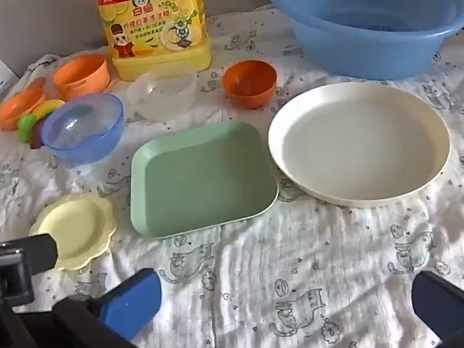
**Question:** Compare the depth of the white cloth near <301, 291> and the white plate near <356, 144>. Which is farther?
**Answer:** the white plate

**Question:** Do you know how wide the green plate near <211, 175> is? [inches]
**Answer:** 5.8 inches

**Question:** How far is the green plate near <211, 175> from me, looking through this camera? [inches]
**Answer:** 15.4 inches

